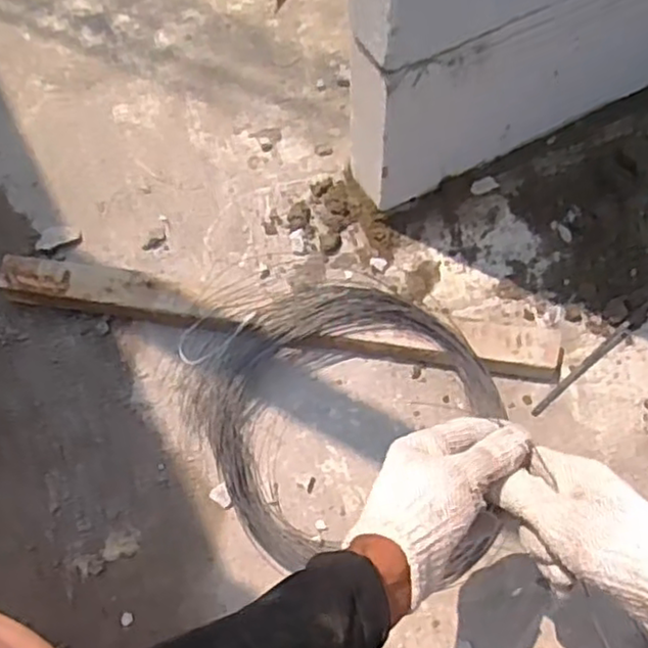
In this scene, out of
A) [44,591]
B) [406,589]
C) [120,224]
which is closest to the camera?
[406,589]

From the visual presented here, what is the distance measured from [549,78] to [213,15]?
18.30 inches

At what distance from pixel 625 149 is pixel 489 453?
0.58 meters

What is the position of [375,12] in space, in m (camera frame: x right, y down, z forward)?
(0.044, -0.252, 0.655)

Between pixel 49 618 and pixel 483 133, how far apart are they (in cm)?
69.7

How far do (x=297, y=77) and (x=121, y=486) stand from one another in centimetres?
56.8

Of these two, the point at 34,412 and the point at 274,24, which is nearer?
the point at 34,412

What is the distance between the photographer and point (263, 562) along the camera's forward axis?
2.296ft

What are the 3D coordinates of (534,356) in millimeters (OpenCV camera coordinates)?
(224, 39, 760)

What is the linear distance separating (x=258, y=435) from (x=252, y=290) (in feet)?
0.56

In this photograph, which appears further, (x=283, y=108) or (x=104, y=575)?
(x=283, y=108)

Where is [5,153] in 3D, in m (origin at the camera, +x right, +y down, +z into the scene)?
(-0.392, -0.199, 0.947)

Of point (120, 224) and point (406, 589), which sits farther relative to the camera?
point (120, 224)

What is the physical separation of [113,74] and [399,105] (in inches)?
17.15

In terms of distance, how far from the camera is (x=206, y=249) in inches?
34.38

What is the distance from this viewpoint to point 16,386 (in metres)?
0.80

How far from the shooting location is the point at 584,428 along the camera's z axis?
0.75 meters

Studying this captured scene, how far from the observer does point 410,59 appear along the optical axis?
689mm

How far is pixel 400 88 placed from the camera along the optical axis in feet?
2.37

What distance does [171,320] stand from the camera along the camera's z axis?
823 millimetres

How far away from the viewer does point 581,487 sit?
1.451 feet

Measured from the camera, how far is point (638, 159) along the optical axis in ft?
2.90

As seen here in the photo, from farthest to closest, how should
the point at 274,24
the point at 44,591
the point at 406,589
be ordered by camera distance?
the point at 274,24 > the point at 44,591 > the point at 406,589
